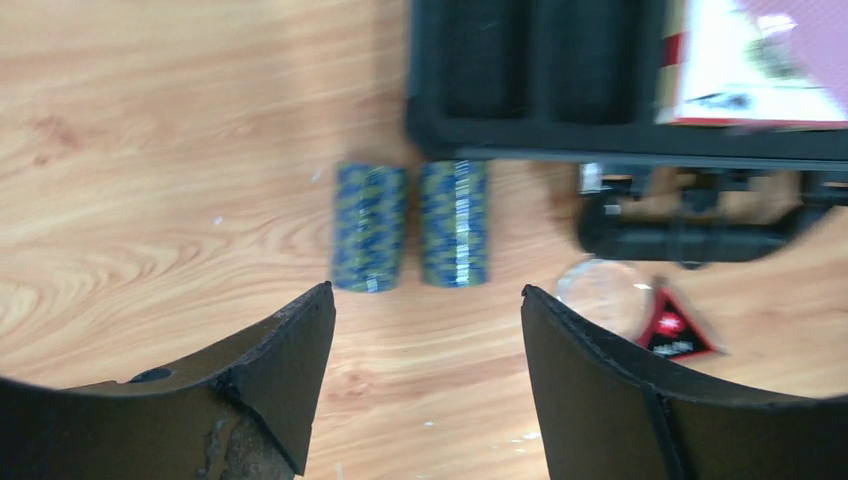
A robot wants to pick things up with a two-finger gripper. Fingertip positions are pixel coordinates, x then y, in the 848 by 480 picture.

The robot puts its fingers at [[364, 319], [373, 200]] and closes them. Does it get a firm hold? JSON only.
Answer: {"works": false, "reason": "finger_hits_object"}

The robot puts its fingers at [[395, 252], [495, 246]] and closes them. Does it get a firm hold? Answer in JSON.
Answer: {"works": false, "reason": "finger_hits_object"}

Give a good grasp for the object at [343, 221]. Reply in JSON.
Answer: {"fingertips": [[321, 220], [422, 227]]}

